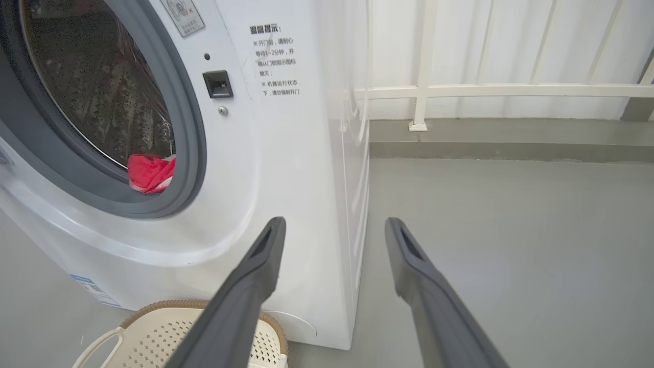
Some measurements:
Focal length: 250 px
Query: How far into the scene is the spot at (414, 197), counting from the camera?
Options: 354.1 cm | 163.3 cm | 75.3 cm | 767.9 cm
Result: 75.3 cm
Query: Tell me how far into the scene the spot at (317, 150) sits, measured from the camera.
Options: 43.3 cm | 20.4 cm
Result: 20.4 cm
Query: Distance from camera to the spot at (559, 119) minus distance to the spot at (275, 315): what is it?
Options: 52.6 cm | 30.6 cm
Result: 52.6 cm
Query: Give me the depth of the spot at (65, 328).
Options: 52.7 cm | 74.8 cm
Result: 52.7 cm
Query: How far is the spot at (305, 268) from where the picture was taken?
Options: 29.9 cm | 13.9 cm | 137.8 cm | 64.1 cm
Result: 29.9 cm
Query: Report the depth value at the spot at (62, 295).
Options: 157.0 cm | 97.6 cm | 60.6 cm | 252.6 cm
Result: 60.6 cm
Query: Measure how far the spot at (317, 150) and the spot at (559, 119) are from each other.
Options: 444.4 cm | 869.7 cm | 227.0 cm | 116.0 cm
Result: 116.0 cm
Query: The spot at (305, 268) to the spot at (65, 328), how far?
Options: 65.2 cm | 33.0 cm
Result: 65.2 cm
